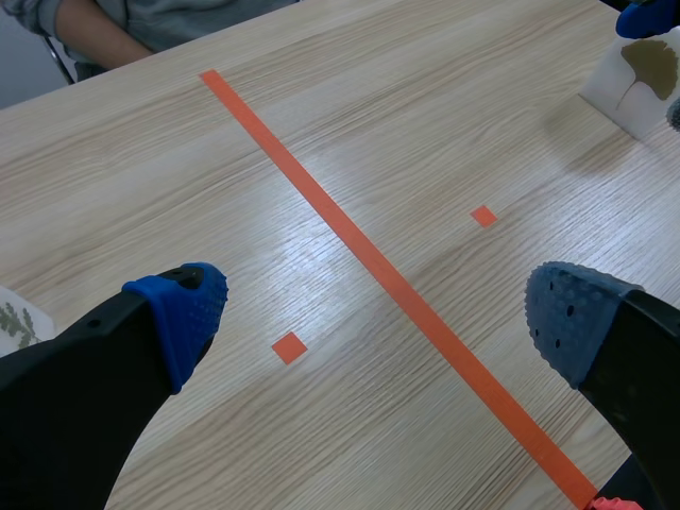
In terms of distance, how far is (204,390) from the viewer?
0.30 m

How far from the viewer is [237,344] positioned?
32.0cm

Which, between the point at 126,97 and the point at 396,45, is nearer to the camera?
the point at 126,97

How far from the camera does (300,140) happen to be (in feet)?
1.40

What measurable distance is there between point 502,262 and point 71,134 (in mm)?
439

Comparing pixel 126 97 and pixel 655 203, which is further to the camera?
pixel 126 97

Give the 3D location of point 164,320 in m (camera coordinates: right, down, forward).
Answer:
(-0.038, 0.012, 0.089)

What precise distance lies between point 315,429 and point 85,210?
28.2cm

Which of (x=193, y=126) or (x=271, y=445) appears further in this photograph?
(x=193, y=126)

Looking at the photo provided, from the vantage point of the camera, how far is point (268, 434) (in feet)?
0.95

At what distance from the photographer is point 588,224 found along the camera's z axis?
39.2 cm

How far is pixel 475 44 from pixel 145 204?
436mm

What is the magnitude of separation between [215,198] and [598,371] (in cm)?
35.6

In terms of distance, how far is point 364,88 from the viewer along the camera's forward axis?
0.47 metres

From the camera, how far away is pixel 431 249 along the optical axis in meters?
0.37

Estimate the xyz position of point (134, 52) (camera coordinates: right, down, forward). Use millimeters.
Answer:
(-327, -331, 645)

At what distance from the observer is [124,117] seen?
433 mm

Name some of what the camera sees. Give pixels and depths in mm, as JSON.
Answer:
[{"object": "brownish leaf", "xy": [653, 66], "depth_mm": 411}]
